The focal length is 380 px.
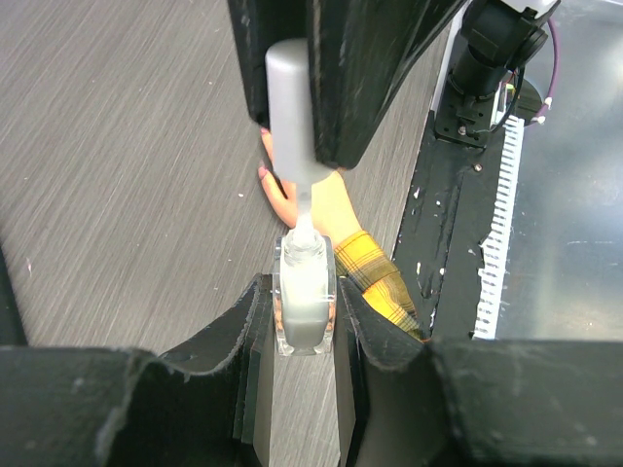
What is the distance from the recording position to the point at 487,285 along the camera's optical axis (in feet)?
1.41

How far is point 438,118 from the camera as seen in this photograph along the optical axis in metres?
0.50

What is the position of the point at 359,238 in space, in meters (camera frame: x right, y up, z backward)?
(0.048, -0.003, -0.393)

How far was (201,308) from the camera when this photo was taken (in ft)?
1.32

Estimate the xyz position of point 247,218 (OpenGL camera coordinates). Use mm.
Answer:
(-75, 20, -441)

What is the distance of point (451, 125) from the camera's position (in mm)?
495

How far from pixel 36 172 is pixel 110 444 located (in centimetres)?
52.2

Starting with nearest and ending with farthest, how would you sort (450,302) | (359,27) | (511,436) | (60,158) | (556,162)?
1. (511,436)
2. (359,27)
3. (450,302)
4. (60,158)
5. (556,162)

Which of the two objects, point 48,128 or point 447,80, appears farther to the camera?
point 447,80

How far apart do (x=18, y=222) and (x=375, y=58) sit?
0.49 meters

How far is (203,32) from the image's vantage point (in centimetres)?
53.5

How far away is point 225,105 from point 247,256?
207 mm

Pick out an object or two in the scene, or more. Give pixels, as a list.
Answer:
- small clear polish bottle (306, 297)

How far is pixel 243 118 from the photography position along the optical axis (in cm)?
48.9

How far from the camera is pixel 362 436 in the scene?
68 mm

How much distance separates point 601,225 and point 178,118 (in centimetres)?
54.4

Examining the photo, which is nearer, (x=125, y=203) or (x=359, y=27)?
(x=359, y=27)

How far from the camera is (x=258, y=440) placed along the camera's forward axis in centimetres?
9.2
